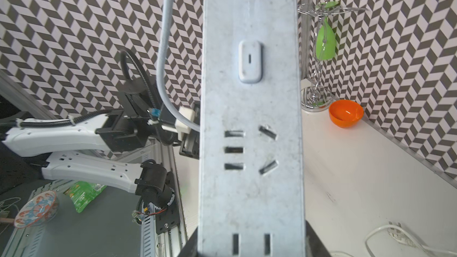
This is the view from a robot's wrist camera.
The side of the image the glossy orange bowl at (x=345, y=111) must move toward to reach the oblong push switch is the left.
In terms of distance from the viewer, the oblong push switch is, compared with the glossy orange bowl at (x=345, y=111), closer.
